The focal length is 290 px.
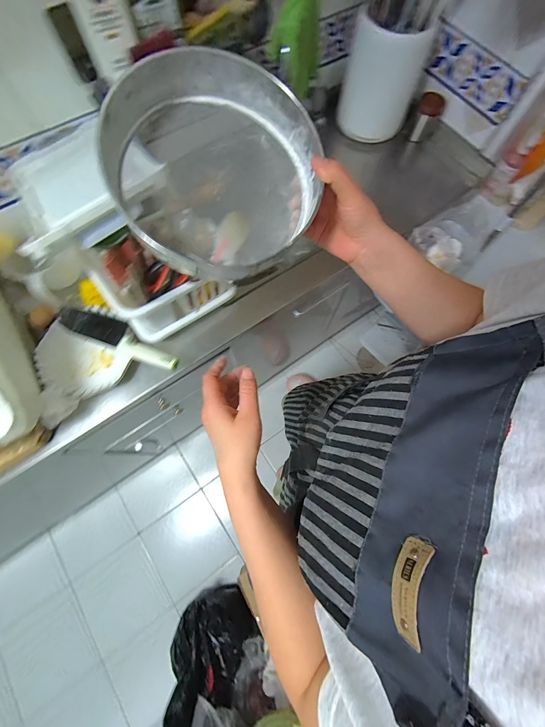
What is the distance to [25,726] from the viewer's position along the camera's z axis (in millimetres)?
1059

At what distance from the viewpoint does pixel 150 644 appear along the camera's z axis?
1.110 metres

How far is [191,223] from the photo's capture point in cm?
56.9

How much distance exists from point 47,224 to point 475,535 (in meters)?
0.723

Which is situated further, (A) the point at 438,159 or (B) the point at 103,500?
(B) the point at 103,500

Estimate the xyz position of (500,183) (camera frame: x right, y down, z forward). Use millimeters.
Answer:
(731, -577, 930)

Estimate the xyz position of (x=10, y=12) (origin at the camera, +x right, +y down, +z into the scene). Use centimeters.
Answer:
(-41.2, -55.3, 45.6)

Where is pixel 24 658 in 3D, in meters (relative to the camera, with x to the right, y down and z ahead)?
(-0.953, 1.138, 1.116)

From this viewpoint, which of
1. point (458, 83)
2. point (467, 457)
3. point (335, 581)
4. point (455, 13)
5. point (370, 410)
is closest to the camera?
point (467, 457)

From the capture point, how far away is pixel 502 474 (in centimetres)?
17.0

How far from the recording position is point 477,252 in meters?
0.913

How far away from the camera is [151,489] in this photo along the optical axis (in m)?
1.303

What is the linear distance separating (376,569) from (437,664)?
2.03 inches

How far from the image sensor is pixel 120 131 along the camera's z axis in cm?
27.1

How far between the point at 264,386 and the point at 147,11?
3.796 feet

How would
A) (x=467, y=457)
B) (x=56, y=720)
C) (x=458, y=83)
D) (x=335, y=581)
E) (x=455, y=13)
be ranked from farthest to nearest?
(x=56, y=720)
(x=458, y=83)
(x=455, y=13)
(x=335, y=581)
(x=467, y=457)

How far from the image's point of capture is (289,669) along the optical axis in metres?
0.281

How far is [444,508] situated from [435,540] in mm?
21

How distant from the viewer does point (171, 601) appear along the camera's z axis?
3.826 ft

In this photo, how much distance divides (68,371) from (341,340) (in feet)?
4.001

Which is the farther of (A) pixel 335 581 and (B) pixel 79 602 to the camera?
(B) pixel 79 602

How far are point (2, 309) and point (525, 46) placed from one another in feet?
4.172
